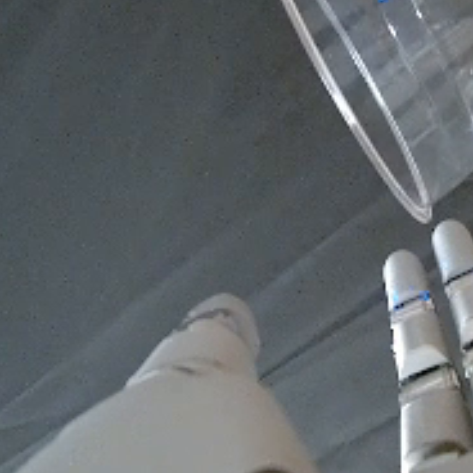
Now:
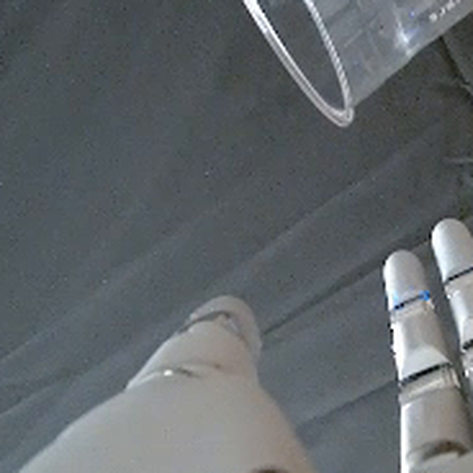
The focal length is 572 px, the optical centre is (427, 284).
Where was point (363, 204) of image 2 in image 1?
[379, 225]
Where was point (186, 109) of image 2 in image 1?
[189, 134]
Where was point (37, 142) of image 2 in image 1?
[34, 173]
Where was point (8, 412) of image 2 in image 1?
[27, 451]
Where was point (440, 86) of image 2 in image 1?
hidden
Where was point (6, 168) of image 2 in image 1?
[3, 201]
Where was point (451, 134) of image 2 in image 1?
hidden
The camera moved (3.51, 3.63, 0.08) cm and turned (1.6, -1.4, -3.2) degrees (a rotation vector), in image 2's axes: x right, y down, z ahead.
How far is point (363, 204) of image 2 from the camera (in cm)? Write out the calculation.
Same point in image 1: (379, 225)
Lens distortion: small, but non-square pixels can throw off triangulation
Depth by eye ≈ 61.4 cm
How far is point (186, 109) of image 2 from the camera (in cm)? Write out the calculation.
Same point in image 1: (189, 134)
Lens distortion: small, but non-square pixels can throw off triangulation
Depth by eye ≈ 72.6 cm
